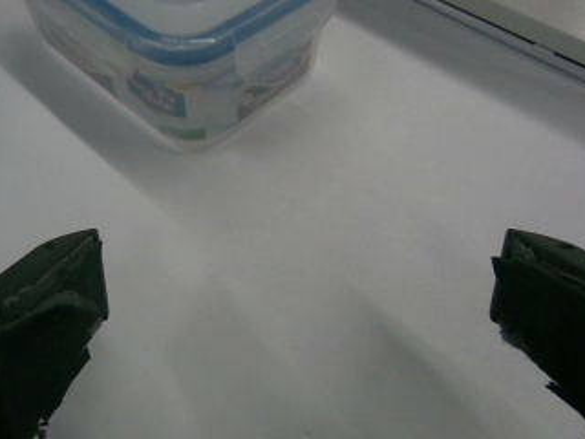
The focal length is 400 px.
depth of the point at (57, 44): 17.0 cm
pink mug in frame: No
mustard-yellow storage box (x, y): Not visible
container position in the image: (187, 74)
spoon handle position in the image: Spoon handle not visible
